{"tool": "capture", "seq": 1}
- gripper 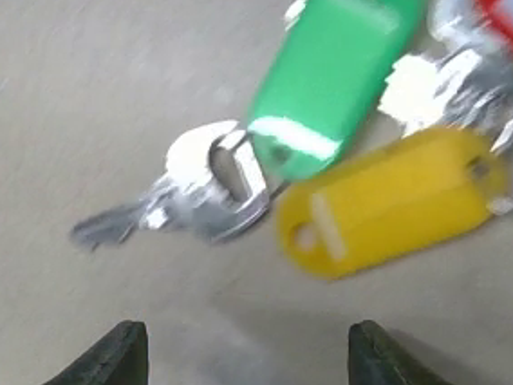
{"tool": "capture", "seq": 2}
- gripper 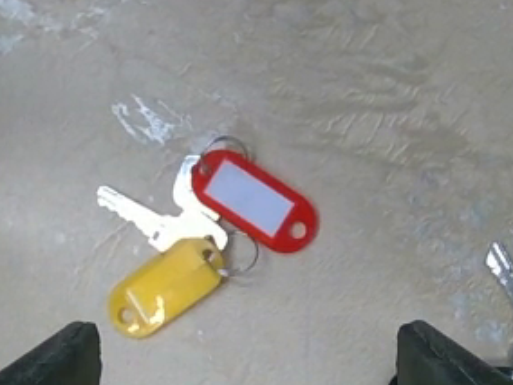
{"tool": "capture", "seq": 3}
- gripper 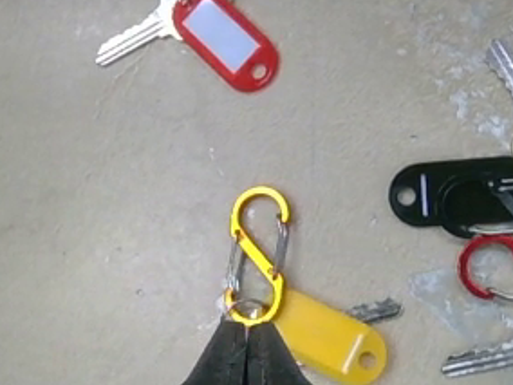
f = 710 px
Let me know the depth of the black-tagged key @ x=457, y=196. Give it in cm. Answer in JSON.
{"answer_cm": 24.1}
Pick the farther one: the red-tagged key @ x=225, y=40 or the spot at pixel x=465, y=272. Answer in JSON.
{"answer": "red-tagged key @ x=225, y=40"}
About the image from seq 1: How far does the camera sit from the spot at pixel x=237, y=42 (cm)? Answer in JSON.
{"answer_cm": 15.7}
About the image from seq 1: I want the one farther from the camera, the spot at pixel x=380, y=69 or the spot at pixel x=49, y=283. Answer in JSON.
{"answer": "spot at pixel x=49, y=283"}
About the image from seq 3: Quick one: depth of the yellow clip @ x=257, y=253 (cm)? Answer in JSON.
{"answer_cm": 25.5}
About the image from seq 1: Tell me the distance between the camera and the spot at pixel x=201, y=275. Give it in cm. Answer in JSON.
{"answer_cm": 16.7}
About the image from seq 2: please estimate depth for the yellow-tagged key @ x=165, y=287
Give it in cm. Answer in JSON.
{"answer_cm": 25.4}
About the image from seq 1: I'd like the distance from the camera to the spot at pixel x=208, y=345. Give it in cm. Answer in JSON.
{"answer_cm": 16.8}
